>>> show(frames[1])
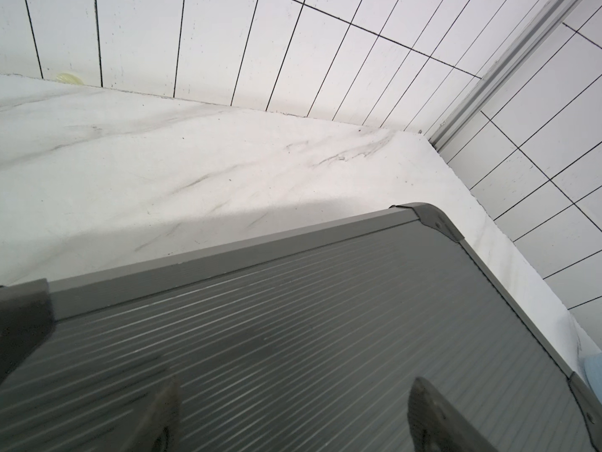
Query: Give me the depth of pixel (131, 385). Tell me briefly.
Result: I'd estimate 8.8 centimetres.
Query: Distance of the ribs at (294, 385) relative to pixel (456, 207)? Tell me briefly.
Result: I get 50.2 centimetres.
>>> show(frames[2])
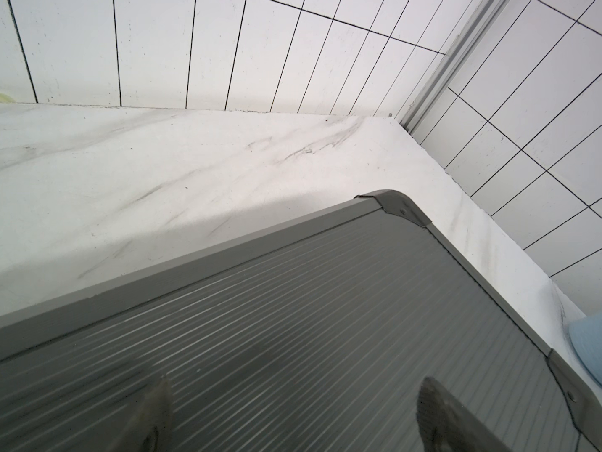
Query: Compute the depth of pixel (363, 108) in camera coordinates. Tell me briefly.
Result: Estimated at 56.7 centimetres.
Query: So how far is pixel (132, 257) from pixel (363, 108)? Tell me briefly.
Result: Straight line: 49.6 centimetres.
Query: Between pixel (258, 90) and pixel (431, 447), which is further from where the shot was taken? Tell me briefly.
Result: Pixel (258, 90) is further.
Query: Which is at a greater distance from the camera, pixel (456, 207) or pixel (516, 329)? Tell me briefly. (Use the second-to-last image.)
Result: Pixel (456, 207) sits farther back.
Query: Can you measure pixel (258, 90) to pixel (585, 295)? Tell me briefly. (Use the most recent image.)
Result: Approximately 62.0 centimetres.
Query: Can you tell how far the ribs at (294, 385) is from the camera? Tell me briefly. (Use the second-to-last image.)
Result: About 10.8 centimetres from the camera.
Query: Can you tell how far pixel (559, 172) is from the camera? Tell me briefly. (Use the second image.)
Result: About 50.6 centimetres from the camera.
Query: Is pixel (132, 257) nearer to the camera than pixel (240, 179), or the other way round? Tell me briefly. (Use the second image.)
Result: That would be pixel (132, 257).
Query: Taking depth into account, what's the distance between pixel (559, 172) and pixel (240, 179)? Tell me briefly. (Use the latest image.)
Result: Around 53.5 centimetres.
